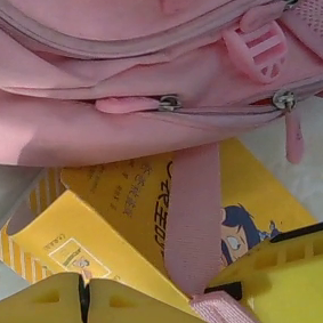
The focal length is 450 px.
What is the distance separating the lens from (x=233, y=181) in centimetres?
27.3

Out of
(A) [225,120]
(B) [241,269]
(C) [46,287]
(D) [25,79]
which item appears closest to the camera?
(C) [46,287]

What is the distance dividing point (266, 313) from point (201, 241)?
0.04 m

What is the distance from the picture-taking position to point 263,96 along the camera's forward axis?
0.749ft

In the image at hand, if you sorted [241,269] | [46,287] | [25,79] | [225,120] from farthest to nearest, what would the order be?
[225,120]
[241,269]
[25,79]
[46,287]

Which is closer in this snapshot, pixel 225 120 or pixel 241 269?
pixel 241 269

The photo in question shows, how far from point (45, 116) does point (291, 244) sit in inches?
4.36

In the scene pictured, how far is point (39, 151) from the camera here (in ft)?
0.59

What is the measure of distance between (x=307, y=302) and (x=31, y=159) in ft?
0.39

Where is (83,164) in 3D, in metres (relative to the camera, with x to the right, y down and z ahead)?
(-0.035, 0.002, 0.197)

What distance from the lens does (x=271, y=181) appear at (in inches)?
11.71

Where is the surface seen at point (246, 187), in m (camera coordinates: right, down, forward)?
(0.050, 0.015, 0.281)

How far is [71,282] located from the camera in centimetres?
8.6

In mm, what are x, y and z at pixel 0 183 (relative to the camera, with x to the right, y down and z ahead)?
(-85, 12, 229)

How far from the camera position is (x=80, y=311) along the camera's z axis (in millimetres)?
76

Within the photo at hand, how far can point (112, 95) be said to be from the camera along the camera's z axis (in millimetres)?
188

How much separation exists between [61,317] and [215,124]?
157mm

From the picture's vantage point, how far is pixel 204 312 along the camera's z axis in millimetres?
185

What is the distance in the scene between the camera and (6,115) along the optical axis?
0.549ft

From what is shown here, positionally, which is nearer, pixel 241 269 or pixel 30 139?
pixel 30 139

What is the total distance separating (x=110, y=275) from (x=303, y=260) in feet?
0.24

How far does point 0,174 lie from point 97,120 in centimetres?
7.5
